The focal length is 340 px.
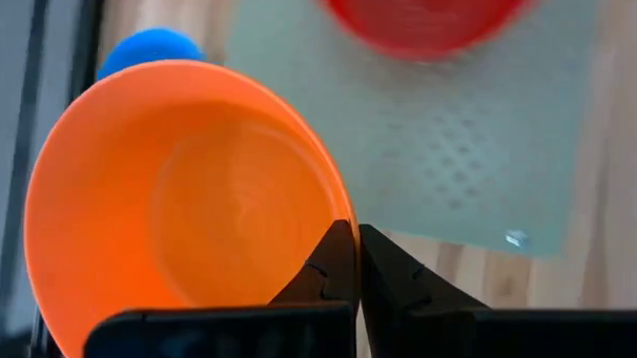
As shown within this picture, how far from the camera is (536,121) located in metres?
0.310

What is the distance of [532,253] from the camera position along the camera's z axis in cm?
31.0

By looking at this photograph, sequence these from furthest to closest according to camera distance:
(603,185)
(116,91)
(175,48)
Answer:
(175,48) → (603,185) → (116,91)

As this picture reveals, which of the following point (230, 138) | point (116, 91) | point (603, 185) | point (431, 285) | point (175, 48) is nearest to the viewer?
point (431, 285)

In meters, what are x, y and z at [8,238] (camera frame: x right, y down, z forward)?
(-0.375, 0.073, 0.418)

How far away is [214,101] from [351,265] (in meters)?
0.079

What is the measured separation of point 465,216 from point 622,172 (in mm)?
143

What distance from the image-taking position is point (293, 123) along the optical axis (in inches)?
4.07

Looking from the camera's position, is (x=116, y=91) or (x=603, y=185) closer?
(x=116, y=91)

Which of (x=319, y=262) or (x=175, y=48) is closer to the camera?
(x=319, y=262)

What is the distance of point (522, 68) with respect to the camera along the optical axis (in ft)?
1.027

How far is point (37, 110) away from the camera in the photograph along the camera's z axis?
408mm

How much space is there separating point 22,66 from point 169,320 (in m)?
0.529

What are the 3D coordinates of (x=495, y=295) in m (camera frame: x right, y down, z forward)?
(0.168, 0.111, 0.316)

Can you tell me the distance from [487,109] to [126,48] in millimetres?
362

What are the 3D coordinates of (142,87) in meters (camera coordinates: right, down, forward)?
(-0.058, -0.030, 0.113)

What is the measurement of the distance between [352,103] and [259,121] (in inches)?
8.96

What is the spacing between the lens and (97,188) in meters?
0.133

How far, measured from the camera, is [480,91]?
12.59 inches

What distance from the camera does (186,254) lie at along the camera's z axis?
0.149 meters

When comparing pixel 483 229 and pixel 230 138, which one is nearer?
pixel 230 138

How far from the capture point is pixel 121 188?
13.9 cm

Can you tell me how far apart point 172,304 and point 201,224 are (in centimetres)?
3.6
